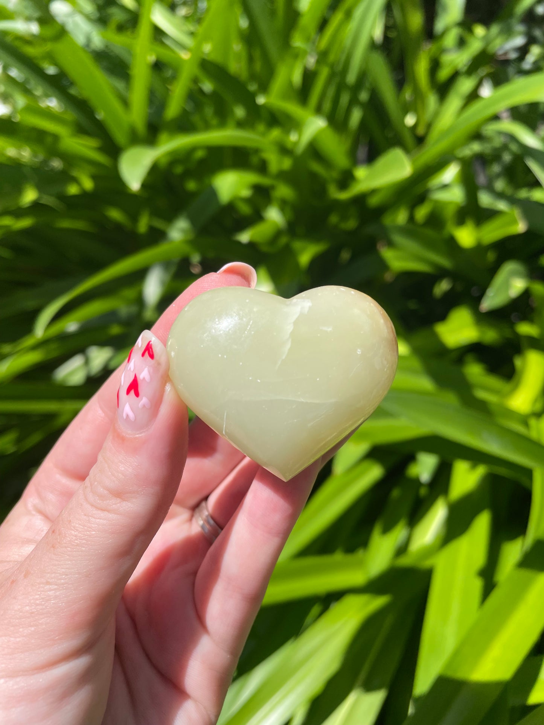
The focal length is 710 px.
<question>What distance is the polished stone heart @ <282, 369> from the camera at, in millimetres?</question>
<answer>Approx. 169 millimetres</answer>
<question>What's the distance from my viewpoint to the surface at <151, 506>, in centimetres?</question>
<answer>Approx. 15.5 centimetres</answer>
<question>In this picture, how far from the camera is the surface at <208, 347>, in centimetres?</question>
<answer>Approx. 16.6 centimetres</answer>
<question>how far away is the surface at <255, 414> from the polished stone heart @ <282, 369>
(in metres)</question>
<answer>Approx. 0.013 metres</answer>
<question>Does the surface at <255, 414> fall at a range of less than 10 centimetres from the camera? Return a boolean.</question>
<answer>False</answer>
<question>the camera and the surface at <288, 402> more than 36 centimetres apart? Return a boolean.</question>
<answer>False</answer>
